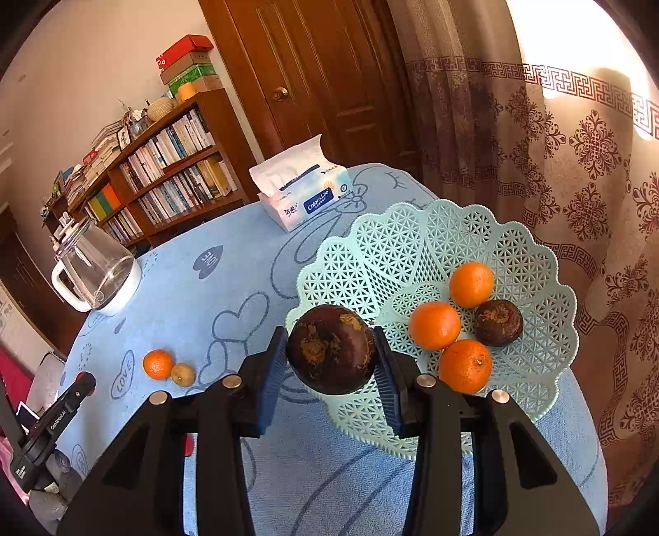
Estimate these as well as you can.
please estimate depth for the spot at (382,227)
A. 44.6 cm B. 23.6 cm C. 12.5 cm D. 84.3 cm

B.

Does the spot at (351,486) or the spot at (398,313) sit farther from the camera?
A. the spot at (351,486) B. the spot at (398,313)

B.

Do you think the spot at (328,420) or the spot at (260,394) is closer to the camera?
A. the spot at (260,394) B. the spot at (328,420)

A.

